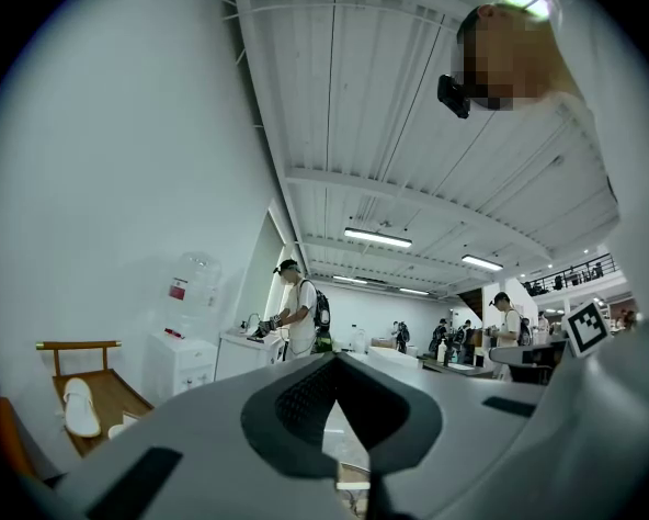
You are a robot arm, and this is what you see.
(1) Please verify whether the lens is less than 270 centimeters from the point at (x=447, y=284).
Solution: No.
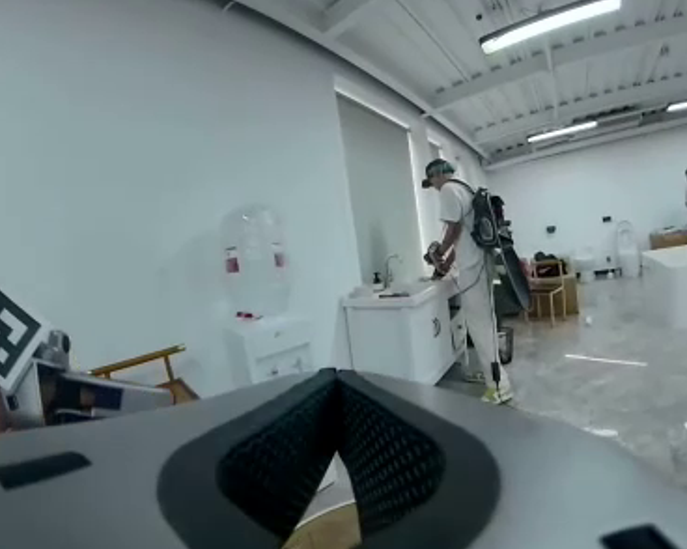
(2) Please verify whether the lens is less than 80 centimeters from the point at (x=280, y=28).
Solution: No.
